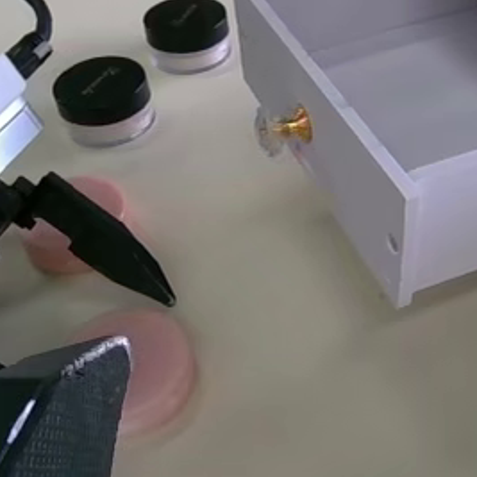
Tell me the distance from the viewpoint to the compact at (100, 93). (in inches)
From the lens, the compact at (100, 93) is about 15.2 in away.

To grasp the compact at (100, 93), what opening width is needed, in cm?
The real-world width of the compact at (100, 93) is close to 5.0 cm.

